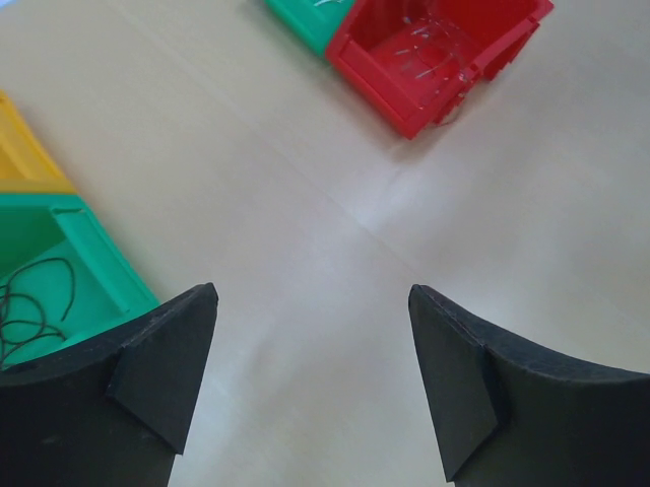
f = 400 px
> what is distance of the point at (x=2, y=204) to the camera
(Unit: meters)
Its depth is about 0.249 meters.
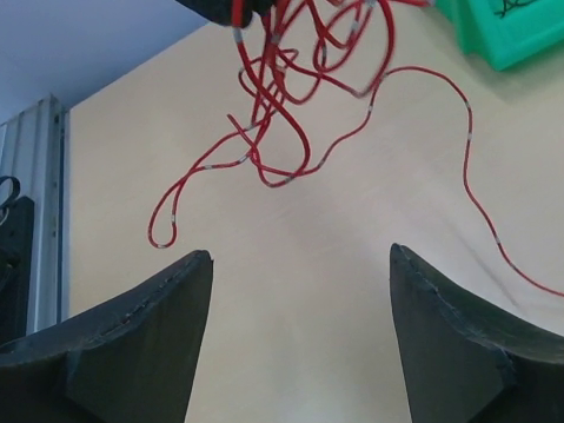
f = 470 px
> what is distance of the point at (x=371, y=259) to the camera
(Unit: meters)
Its depth is about 0.281 meters.
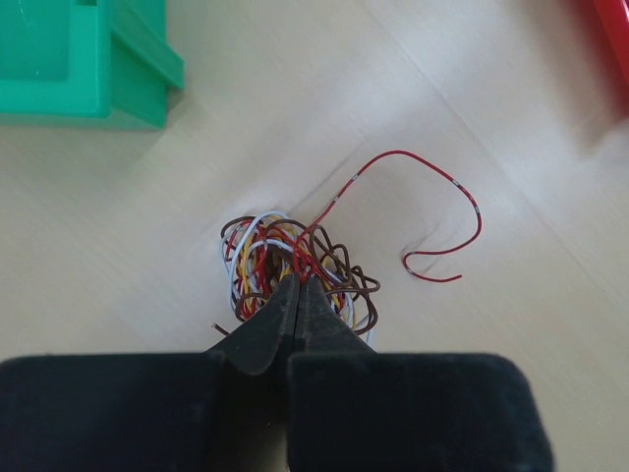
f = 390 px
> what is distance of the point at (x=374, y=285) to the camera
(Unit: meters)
Its depth is about 0.204 meters.
